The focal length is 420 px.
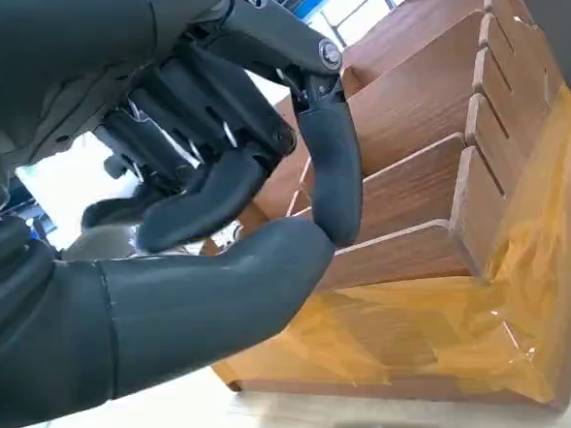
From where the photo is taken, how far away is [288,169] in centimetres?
27.3

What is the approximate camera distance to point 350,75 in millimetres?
265

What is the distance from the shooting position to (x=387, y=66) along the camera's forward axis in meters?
0.254

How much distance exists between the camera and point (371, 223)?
186 mm
